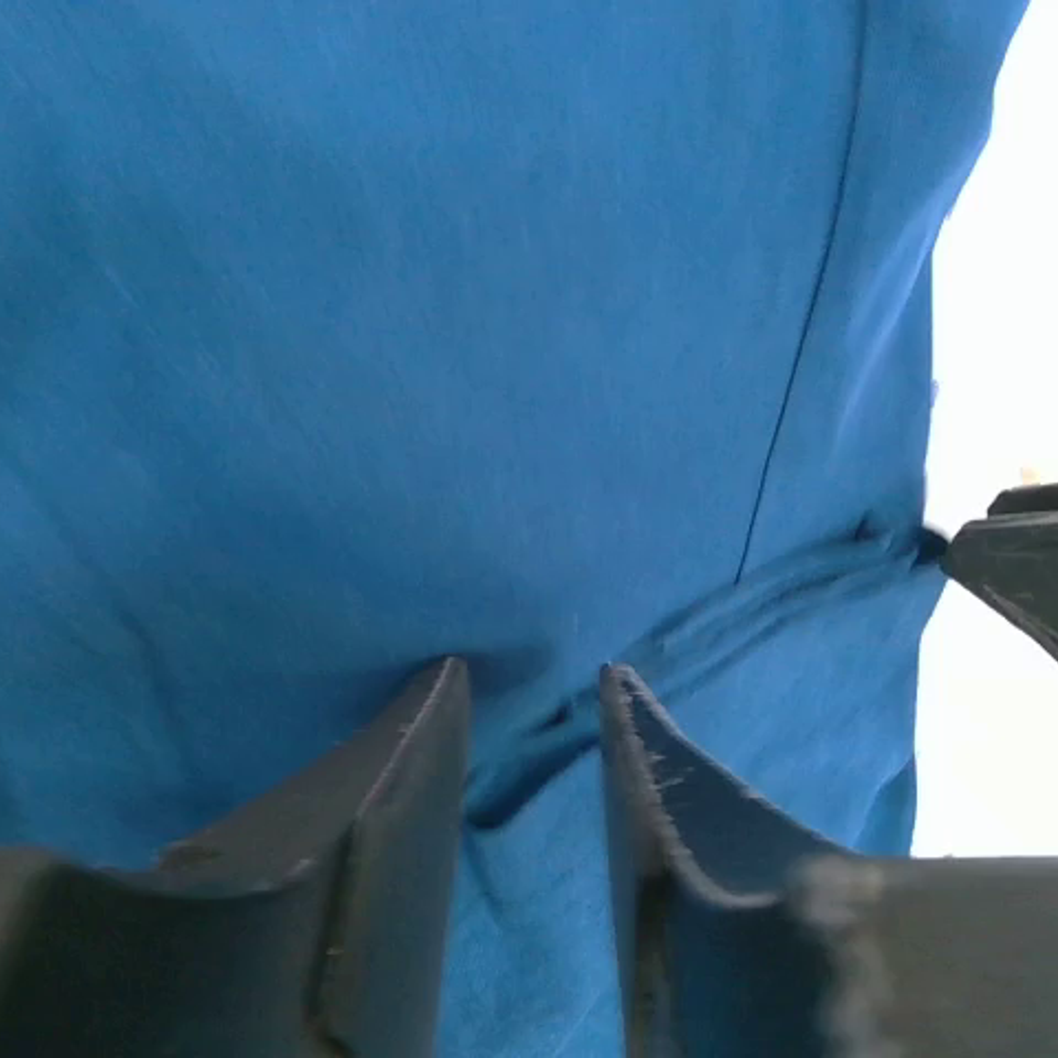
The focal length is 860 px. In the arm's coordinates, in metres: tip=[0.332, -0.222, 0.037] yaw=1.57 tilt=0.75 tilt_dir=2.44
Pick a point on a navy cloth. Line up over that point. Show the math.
Navy cloth: at (322, 347)
Spot straight below the gripper: (516, 666)
Error right in the image: about -0.032 m
Error up in the image: about 0.056 m
Image right, in the arm's axes = (cos(yaw), sin(yaw)) = (cos(1.57), sin(1.57)) = (0.001, 1.000)
Image up, in the arm's axes = (-sin(yaw), cos(yaw)) = (-1.000, 0.001)
Move = error right * image right + error up * image up = -0.032 * (0.001, 1.000) + 0.056 * (-1.000, 0.001) = (-0.056, -0.032) m
New position = tip + move = (0.332, -0.222) + (-0.056, -0.032) = (0.276, -0.254) m
Distance to move = sqrt((-0.056)^2 + (-0.032)^2) = 0.064 m
Already lined up (within 0.02 m)? 0.064 >= 0.02, so no
